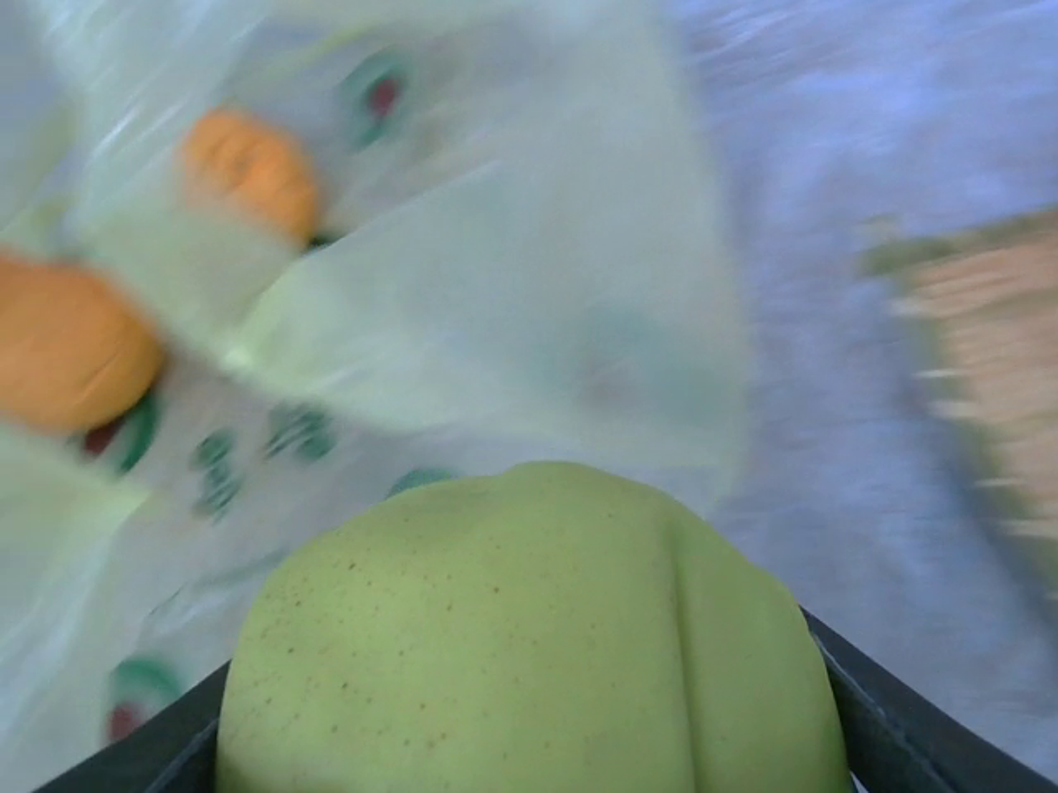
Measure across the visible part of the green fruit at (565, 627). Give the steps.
True size ~ 6.5 cm
Opposite edges: (243, 627), (807, 627)
Apparent size = 807 - 243 = 564 px
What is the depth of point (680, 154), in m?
0.271
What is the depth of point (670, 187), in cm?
26.3
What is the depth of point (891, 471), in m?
0.191
